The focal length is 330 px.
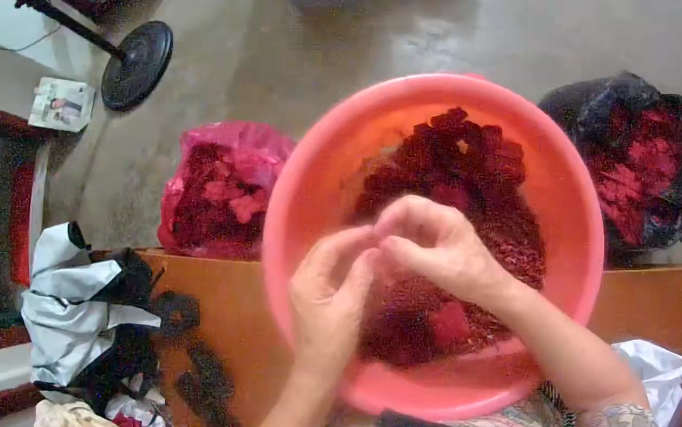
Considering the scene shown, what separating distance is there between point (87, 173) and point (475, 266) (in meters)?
1.429

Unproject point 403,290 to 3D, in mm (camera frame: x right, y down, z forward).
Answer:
(76, 94, 393)

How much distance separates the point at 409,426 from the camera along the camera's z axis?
268mm

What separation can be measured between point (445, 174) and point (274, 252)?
0.724ft

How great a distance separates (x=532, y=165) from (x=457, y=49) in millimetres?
624

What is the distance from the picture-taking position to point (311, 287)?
0.253 m

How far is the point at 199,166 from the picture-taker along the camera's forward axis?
2.161 feet

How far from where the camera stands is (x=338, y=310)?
0.253 metres

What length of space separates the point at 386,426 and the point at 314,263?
181 millimetres

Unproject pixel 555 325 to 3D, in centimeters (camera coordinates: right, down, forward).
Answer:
(18.3, 9.4, 22.9)

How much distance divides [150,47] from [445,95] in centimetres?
118.8

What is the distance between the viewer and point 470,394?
0.312 metres

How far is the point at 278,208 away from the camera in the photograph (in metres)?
0.311

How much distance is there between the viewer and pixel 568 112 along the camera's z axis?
621 mm

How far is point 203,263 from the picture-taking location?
0.610 m

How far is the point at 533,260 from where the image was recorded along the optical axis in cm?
35.6

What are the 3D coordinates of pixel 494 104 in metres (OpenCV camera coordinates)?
(0.162, -0.119, 0.318)

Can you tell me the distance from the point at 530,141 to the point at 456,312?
0.225 m
